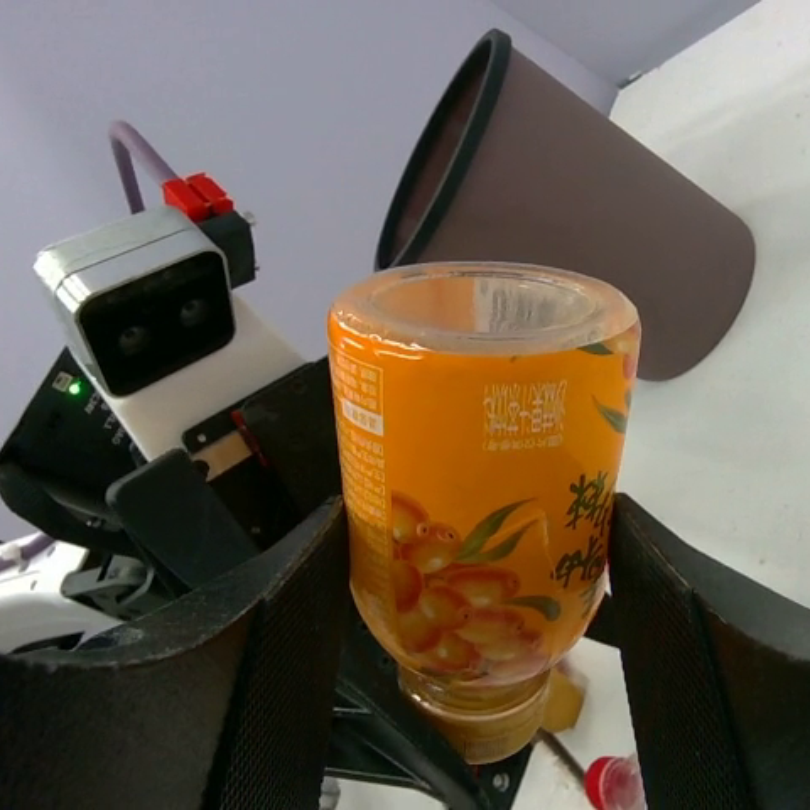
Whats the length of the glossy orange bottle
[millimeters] 115 mm.
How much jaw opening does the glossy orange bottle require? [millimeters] 51 mm wide.
